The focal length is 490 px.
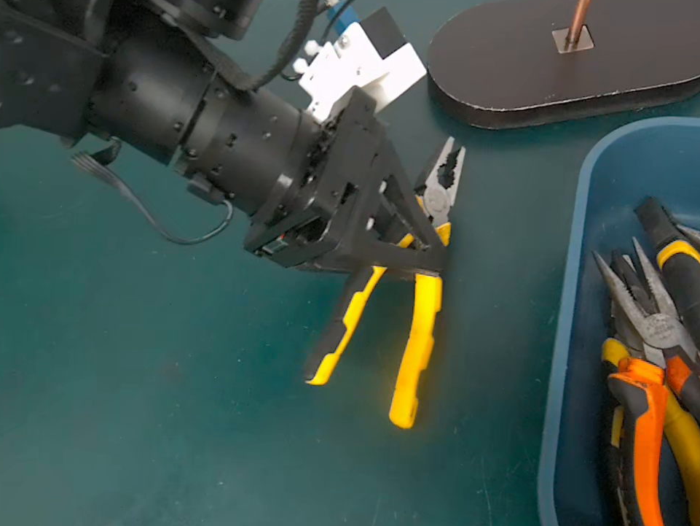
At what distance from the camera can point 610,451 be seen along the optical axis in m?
0.244

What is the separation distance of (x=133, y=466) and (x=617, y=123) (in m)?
0.410

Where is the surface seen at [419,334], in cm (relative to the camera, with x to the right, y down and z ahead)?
(4.0, 4.0, 29.1)

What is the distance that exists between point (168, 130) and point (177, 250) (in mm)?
180

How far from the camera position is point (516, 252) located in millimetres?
342

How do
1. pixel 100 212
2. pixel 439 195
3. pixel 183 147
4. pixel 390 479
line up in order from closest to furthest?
pixel 183 147 < pixel 390 479 < pixel 439 195 < pixel 100 212

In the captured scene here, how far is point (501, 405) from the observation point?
28.9 cm

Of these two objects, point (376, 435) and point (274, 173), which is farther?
point (376, 435)

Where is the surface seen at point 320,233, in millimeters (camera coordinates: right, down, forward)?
(-15, -13, 239)

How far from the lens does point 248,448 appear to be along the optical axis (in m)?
0.290

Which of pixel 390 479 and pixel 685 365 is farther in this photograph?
pixel 390 479

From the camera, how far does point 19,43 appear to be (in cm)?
16.3

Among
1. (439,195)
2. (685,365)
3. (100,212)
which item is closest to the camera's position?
(685,365)

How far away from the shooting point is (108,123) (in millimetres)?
205

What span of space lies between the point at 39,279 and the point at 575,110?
0.431 metres

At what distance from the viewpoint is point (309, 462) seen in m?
0.282

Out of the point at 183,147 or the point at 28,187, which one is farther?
the point at 28,187

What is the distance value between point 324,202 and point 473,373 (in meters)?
0.144

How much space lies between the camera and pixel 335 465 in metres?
0.280

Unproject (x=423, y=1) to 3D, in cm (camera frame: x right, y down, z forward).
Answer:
(7.0, -23.7, 50.1)

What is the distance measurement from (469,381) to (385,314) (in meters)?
0.066

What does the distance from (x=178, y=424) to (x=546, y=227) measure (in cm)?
27.6

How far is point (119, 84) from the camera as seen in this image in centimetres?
19.6
